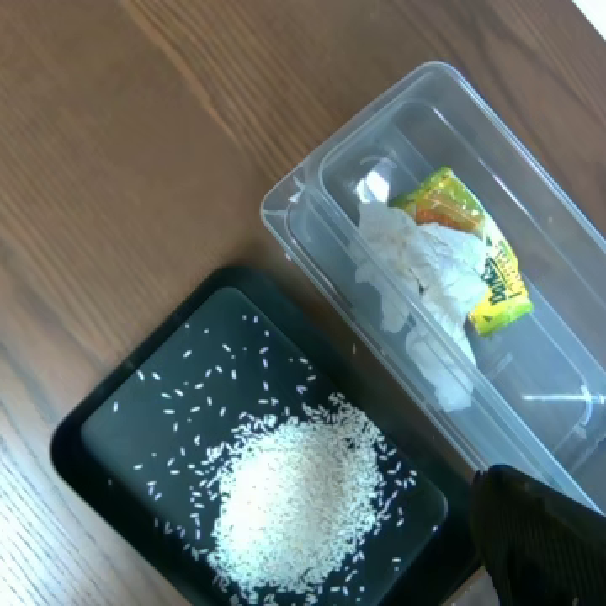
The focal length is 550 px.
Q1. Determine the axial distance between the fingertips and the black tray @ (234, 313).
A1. 29.7cm

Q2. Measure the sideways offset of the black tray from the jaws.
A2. 0.7cm to the right

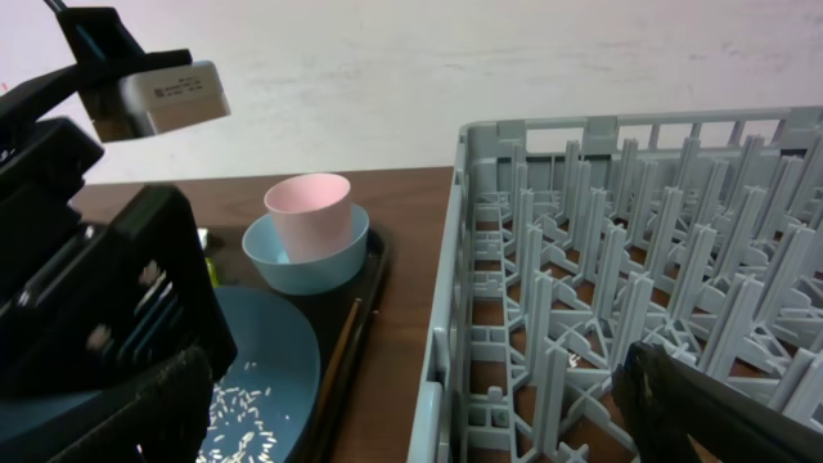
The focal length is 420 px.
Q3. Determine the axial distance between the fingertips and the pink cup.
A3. 29.2cm

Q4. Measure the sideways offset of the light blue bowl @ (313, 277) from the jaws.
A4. 8.4cm to the left

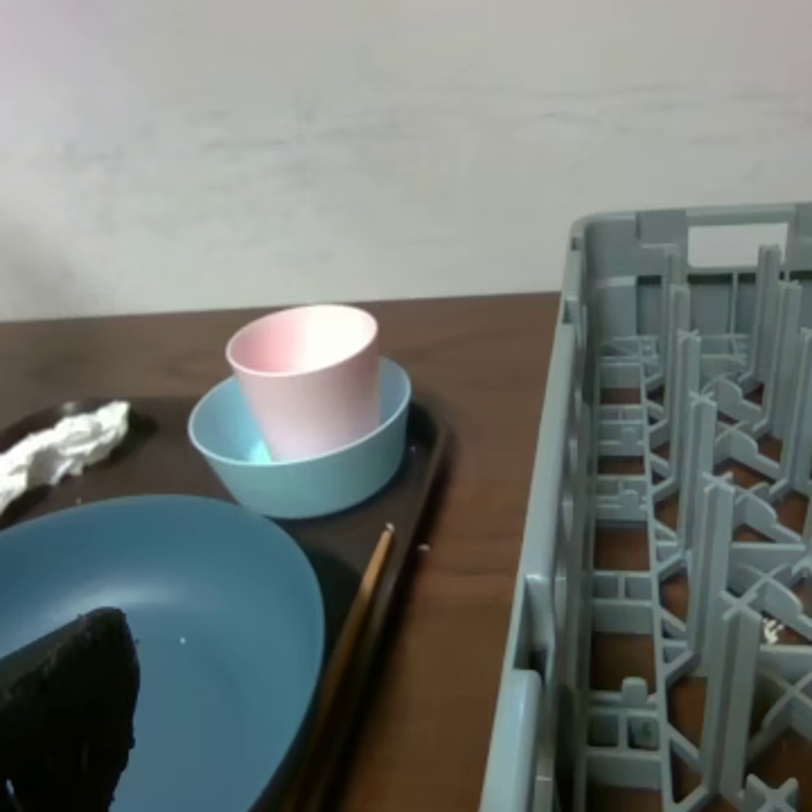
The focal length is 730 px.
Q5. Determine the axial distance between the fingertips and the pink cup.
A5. 24.7cm

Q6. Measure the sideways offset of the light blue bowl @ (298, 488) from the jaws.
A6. 9.1cm to the left

